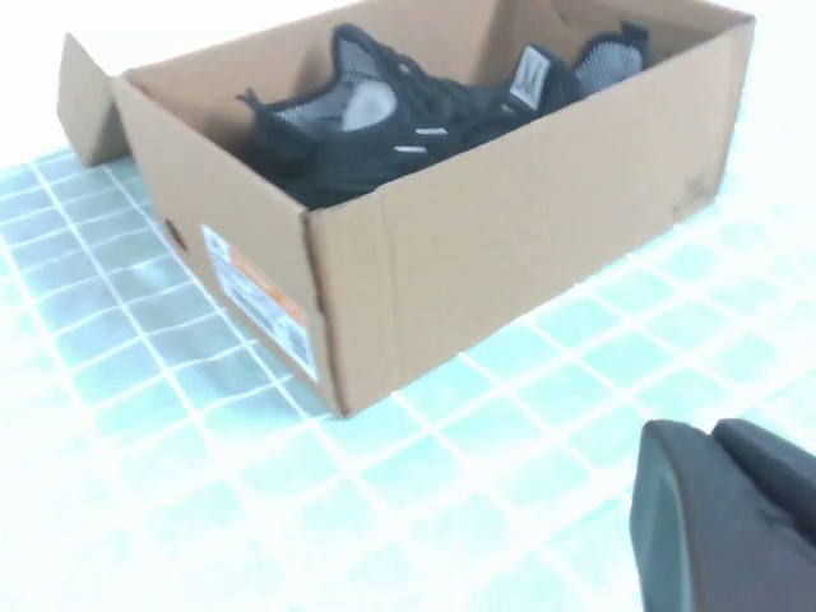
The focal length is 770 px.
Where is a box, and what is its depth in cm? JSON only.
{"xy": [510, 242], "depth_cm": 40.3}
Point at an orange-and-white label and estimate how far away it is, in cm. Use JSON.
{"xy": [262, 300], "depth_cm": 40.0}
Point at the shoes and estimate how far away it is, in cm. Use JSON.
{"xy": [383, 121], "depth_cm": 47.3}
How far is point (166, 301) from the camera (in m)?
0.483
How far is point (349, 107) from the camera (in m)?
0.505
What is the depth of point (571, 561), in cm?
32.3
